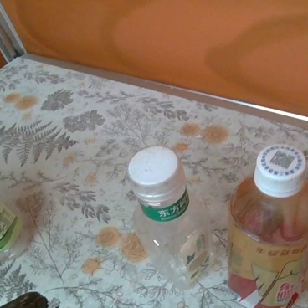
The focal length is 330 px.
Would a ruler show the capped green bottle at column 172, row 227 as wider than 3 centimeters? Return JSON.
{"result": true}
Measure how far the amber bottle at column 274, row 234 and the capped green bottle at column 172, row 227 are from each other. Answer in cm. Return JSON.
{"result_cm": 8.7}
